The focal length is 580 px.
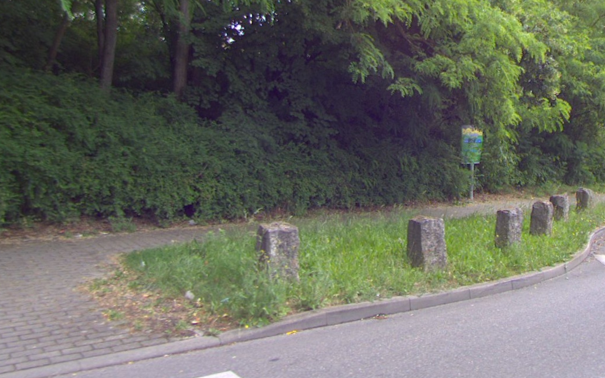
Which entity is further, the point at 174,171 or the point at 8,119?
the point at 174,171

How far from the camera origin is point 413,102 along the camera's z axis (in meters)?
13.4

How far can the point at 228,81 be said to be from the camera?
11.3 m

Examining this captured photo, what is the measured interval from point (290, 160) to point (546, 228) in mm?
4753

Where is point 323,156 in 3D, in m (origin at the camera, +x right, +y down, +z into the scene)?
(0.44, -0.62, 11.16)

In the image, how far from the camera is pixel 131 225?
8641 millimetres

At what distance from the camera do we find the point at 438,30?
951 cm

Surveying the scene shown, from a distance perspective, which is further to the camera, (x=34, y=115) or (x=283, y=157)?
(x=283, y=157)

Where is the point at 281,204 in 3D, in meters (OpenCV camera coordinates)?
(-0.36, 0.27, 10.84)

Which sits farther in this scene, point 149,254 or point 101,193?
point 101,193

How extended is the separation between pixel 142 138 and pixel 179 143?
2.71ft

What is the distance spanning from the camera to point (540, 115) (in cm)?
1225

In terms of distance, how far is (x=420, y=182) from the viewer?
1350cm

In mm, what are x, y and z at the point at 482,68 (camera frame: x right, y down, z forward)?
(2934, -1889, 9090)

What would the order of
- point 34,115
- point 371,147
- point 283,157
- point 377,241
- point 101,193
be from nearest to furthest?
point 377,241
point 34,115
point 101,193
point 283,157
point 371,147

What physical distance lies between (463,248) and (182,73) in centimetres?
694

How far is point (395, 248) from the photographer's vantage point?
7.11m

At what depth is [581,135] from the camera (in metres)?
21.6

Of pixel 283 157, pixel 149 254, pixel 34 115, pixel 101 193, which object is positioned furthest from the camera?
pixel 283 157

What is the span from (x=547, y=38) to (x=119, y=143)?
821 cm

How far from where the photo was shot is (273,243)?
5576mm

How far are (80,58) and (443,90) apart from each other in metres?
7.99

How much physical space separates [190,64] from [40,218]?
4.89 meters
